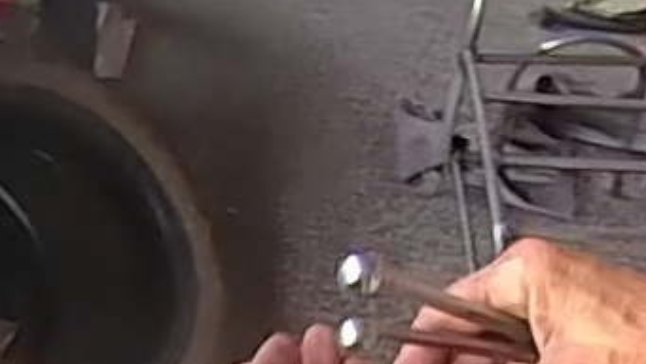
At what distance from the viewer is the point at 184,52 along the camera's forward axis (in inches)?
51.81

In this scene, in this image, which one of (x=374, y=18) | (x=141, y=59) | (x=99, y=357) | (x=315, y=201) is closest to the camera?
(x=99, y=357)

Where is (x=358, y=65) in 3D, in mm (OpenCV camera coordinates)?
(45, -149, 1347)

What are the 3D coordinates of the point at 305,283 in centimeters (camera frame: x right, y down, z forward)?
(-1.8, 10.2, 106.3)

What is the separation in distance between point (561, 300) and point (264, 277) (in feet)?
2.236

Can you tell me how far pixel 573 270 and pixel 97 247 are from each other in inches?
25.24

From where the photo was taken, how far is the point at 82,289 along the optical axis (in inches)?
37.87

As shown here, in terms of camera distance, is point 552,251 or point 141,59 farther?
point 141,59

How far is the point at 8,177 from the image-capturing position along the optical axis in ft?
3.018

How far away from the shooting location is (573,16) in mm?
1414

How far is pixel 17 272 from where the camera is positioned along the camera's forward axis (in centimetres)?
94.3

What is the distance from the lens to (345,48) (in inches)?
54.14

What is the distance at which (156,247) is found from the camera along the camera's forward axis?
966 millimetres

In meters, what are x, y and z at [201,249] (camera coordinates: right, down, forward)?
(-0.113, 0.062, 0.976)

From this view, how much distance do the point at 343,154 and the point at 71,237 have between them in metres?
0.373

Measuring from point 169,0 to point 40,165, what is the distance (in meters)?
0.524

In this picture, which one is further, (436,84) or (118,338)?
(436,84)

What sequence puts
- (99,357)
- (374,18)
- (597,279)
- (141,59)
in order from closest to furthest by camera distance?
(597,279) → (99,357) → (141,59) → (374,18)

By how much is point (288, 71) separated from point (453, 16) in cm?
27.6

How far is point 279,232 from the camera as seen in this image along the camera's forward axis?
1.101m

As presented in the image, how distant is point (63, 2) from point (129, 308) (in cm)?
49.0

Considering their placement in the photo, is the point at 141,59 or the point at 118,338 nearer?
the point at 118,338

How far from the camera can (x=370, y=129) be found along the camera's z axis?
1253 millimetres
